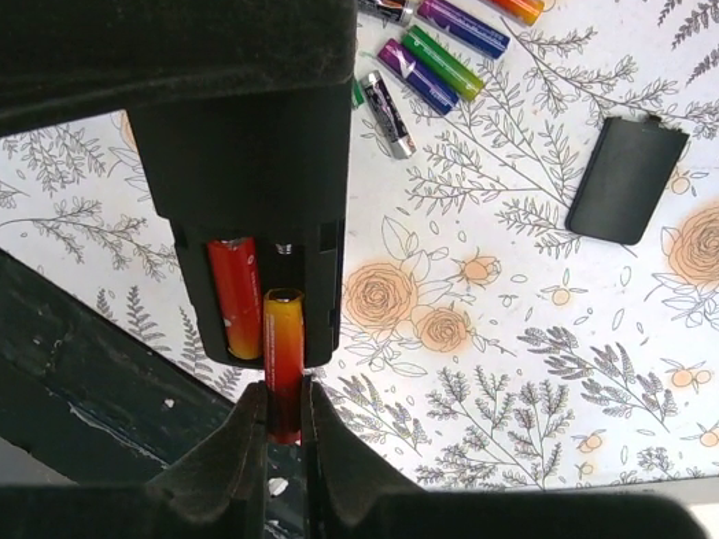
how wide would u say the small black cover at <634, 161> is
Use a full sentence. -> The span of the small black cover at <634, 161> from edge to edge is 3.9 centimeters.
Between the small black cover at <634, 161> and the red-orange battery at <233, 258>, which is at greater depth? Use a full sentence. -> Of the small black cover at <634, 161> and the red-orange battery at <233, 258>, the one with the larger depth is the small black cover.
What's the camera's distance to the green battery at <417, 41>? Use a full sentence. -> The photo places the green battery at <417, 41> at a depth of 24.1 centimeters.
